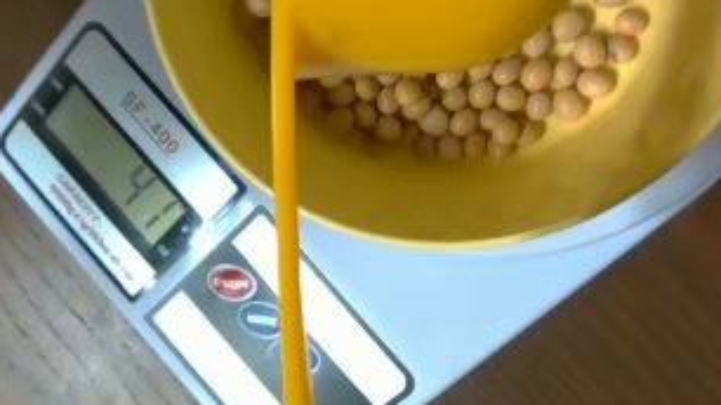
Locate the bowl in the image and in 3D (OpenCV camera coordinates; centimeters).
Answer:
(719, 109), at (6.0, -1.6, 13.6)

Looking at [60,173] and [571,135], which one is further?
[60,173]

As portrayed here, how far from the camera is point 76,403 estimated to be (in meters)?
0.26

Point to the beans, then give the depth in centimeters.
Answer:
[533, 81], 17.7 centimeters

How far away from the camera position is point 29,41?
0.24 meters

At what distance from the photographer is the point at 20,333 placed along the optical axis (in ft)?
0.84

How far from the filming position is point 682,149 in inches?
5.44

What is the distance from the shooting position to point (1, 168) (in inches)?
9.23

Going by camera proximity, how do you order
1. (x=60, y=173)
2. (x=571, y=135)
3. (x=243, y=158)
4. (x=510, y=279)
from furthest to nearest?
(x=60, y=173) > (x=510, y=279) > (x=571, y=135) > (x=243, y=158)

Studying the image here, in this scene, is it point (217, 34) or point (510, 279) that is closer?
point (217, 34)

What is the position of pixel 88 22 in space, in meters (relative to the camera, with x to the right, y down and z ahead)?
(-0.079, -0.052, 0.218)

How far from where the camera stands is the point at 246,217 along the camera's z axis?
8.57 inches

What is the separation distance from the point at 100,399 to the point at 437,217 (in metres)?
0.16

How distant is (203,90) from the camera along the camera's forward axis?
0.16 metres

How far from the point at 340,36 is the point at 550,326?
145mm

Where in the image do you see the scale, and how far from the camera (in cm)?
(486, 309), 20.9 cm

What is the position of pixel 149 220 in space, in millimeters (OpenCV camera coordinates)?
(-64, 5, 226)

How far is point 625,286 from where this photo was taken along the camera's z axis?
0.23 m

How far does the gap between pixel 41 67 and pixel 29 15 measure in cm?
3.0
